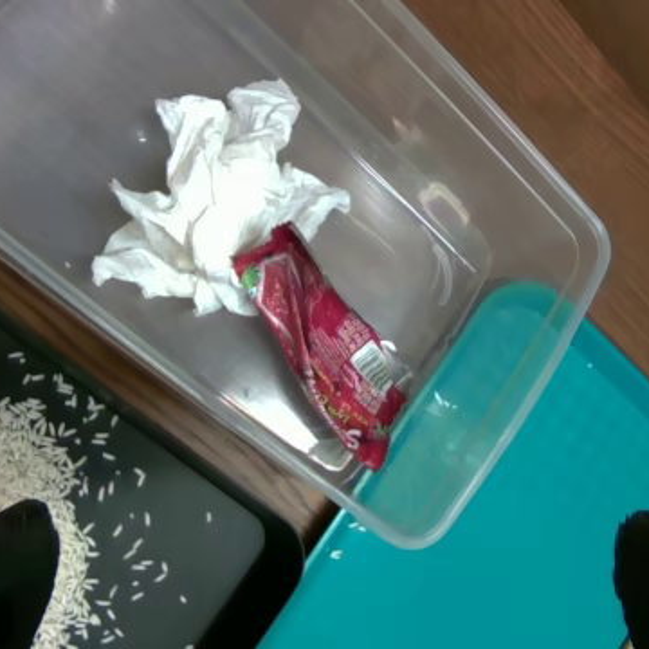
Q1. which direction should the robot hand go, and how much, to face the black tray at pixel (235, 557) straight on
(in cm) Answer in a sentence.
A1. Lining the jaws up with the black tray requires a translation of 5.6cm left and 18.0cm down.

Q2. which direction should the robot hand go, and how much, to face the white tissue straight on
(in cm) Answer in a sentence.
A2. Lining the jaws up with the white tissue requires a translation of 4.9cm left and 0.6cm up.

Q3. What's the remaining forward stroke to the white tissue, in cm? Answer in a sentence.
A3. The approach-axis offset between the TCP and the white tissue is 20.3cm.

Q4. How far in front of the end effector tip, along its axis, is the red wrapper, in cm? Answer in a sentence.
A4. Depth-wise, along the approach, the red wrapper lies in front of the fingers by 20.4cm.

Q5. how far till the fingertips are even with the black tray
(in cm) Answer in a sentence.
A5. Along where the gripper points, the separation between its tips and the black tray is 15.8cm.

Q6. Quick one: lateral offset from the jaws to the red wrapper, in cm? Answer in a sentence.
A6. The sideways correction needed to align the end effector with the red wrapper is 0.4cm left.

